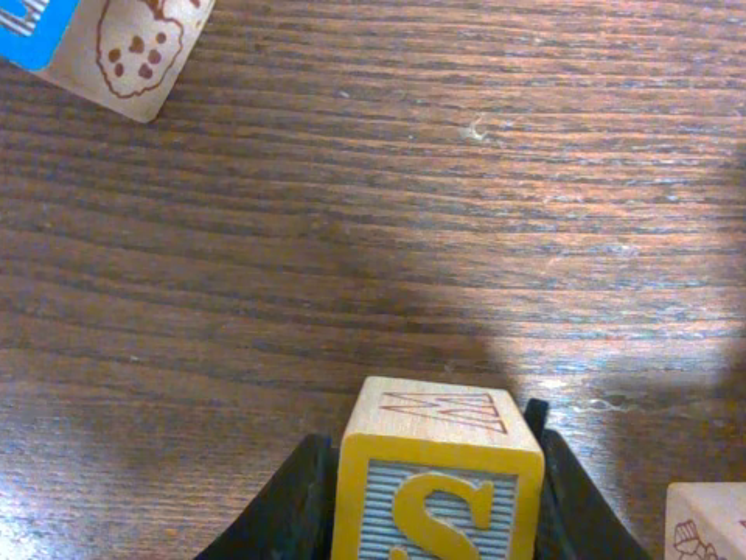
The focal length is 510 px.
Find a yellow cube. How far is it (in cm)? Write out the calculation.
Pixel: (440, 464)
Edges: (340, 467), (541, 482)
Apparent size = sqrt((541 - 340)^2 + (482 - 467)^2) = 202 px
Physical size ≈ 3.0 cm
Depth = focal length * physical size / apparent size = 510 * 3.0 / 202 = 7.6 cm
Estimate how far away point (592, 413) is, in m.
0.105
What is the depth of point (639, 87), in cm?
10.0
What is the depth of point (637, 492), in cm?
10.6
